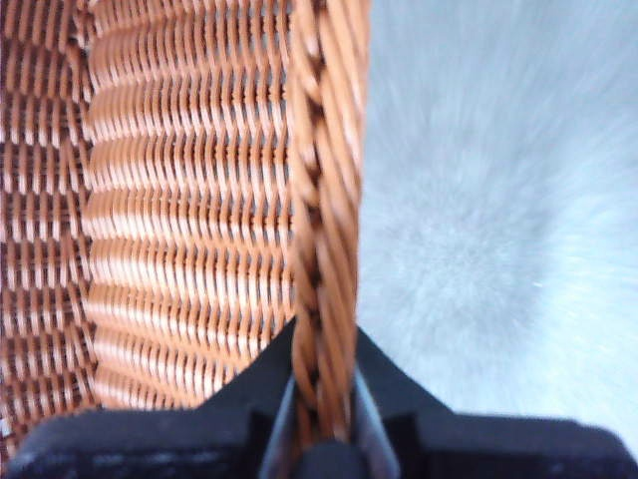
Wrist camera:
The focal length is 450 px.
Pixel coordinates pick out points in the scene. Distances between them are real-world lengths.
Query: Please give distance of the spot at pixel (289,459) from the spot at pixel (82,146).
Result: 21.3 centimeters
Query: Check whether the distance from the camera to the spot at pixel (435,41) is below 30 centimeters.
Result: yes
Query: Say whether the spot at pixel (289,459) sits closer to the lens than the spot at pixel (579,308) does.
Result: yes
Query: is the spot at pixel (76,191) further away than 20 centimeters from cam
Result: yes
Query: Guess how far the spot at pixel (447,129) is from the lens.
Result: 20.8 centimeters
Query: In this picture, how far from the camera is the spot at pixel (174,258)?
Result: 20.9 centimeters
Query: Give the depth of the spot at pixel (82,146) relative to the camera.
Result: 23.6 centimeters
